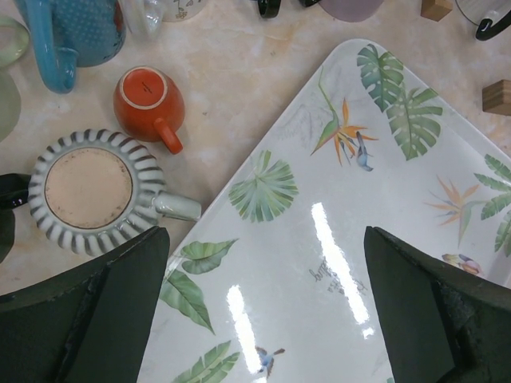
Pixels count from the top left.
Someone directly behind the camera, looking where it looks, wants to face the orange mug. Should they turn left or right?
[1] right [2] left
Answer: 2
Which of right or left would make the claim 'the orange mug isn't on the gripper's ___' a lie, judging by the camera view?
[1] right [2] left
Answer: 2
